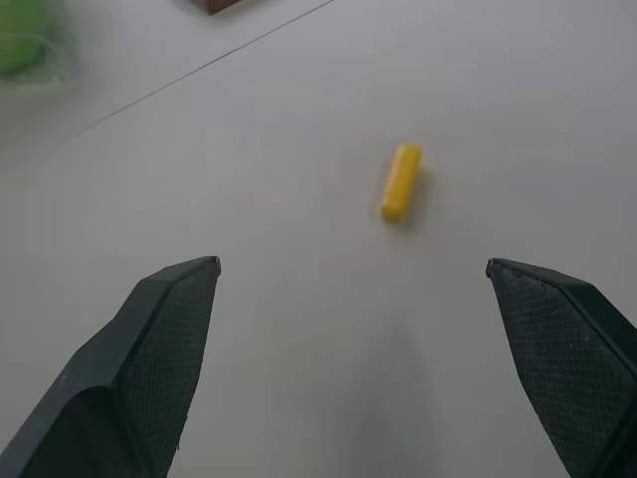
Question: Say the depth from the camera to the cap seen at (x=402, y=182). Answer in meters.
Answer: around 0.16 m

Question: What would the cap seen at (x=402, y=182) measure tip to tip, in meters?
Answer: around 0.04 m

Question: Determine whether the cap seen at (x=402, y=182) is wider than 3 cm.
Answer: nope

